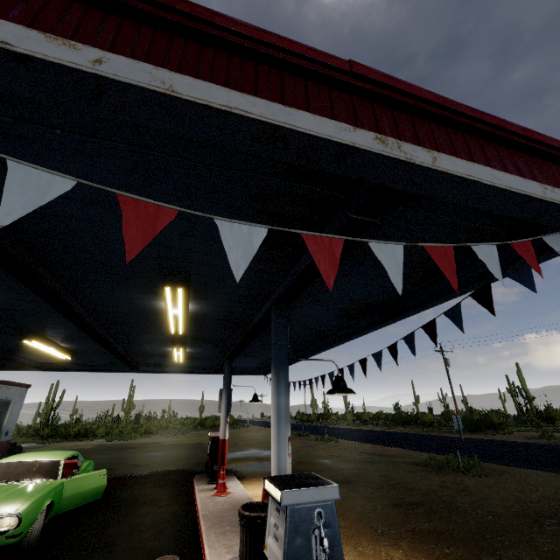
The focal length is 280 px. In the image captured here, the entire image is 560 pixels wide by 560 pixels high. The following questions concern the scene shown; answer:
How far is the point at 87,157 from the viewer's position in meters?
2.22

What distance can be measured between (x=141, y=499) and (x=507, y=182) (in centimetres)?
1155

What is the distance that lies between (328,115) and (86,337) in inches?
332

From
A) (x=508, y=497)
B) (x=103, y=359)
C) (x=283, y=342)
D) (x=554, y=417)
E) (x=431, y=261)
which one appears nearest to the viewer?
(x=431, y=261)

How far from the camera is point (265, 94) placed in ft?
5.83

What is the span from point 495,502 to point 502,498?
0.54 m

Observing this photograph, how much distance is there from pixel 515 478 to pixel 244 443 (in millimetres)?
18822

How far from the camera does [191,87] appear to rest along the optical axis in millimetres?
1564

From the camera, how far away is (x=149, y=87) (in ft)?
4.82

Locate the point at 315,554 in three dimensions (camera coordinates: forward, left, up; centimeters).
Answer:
(265, -33, -259)

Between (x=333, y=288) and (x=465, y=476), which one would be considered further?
(x=465, y=476)

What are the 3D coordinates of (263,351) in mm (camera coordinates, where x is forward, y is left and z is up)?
(9844, 569, -2507)

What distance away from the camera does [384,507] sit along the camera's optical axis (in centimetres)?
717

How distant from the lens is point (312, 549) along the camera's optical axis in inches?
104

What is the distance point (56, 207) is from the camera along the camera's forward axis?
276 cm

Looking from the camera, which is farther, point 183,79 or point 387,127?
point 387,127

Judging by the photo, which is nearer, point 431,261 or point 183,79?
point 183,79

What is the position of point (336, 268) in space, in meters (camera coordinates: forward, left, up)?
(1.68, -0.34, 0.07)

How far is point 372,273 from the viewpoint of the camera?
13.8 feet

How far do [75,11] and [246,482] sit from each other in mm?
12503

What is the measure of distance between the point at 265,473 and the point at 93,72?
1356 cm

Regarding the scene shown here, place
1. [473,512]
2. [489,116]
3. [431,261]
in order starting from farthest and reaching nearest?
[473,512], [431,261], [489,116]

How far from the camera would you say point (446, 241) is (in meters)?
3.44
